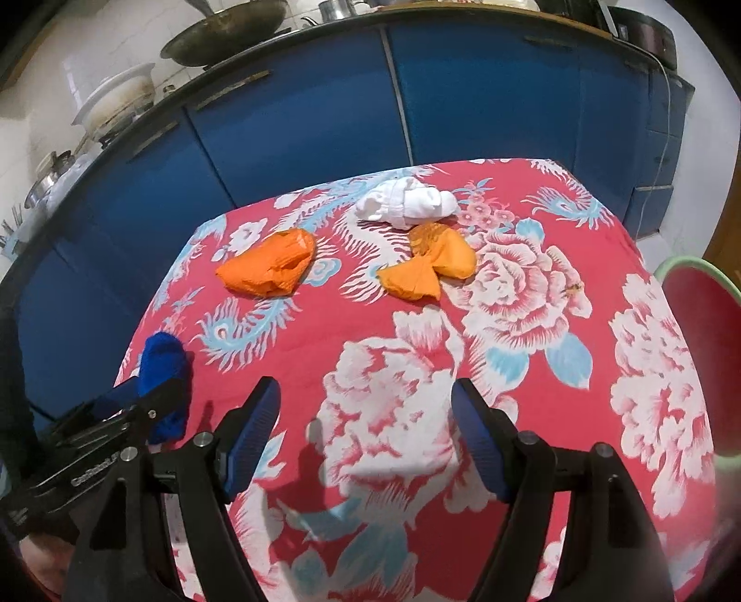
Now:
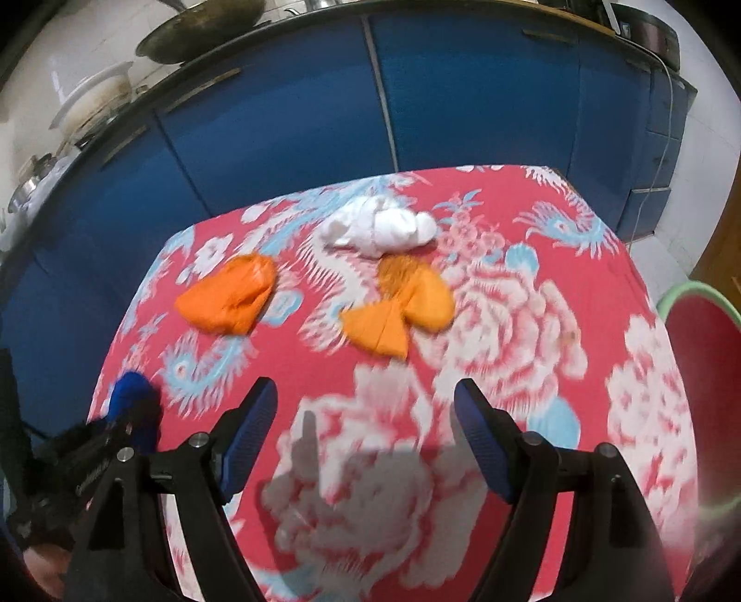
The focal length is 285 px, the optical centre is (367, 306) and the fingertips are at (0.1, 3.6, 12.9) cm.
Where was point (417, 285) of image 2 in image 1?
[445, 243]
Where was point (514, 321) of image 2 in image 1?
[526, 275]
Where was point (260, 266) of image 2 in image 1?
[302, 236]
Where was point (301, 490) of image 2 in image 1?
[346, 423]
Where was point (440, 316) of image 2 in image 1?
[466, 266]
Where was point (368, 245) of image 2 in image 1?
[399, 218]
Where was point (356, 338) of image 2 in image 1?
[394, 288]
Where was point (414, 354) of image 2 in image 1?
[444, 301]
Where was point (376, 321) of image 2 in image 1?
[411, 273]
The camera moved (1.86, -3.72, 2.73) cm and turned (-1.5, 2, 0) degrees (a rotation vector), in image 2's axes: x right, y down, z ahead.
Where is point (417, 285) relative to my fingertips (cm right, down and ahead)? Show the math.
In image 1: (445, 243)
Lens distortion: small
With the camera's turn undone = (445, 243) rotated by (1.5, -2, 0) degrees = (435, 236)
Shift in y = 236 - 285 = -49 px
Pixels from centre = 236 - 306 = -70 px
Depth = (focal length * move down - pixels from centre * move ahead) / shift = (285 * (-3.72) - (-70) * 2.73) / (-49) = (-1060.2 - (-191.1)) / (-49) = -869.1 / (-49) = 17.7 cm
Right of the camera = (x - centre x) * depth / focal length = (417 - 367) * 17.7 / 285 = 3.1 cm
Down from the camera = (y - centre y) * depth / focal length = (285 - 306) * 17.7 / 285 = -1.3 cm
From the fingertips = (right, down, depth) - fingertips = (3.1, -1.3, 17.7) - (0.1, 3.6, 12.9) = (3.0, -4.9, 4.8) cm
Between the fingers? no
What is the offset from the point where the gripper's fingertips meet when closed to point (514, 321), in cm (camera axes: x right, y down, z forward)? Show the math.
In image 1: (526, 275)
Lens distortion: too large to triangulate
Estimated depth: about 16.1 cm
Right of the camera: about 9.2 cm
Down from the camera: about 0.9 cm
From the fingertips = (right, down, depth) - fingertips = (9.2, 0.9, 16.1) - (0.1, 3.6, 12.9) = (9.1, -2.7, 3.2) cm
Between the fingers? no
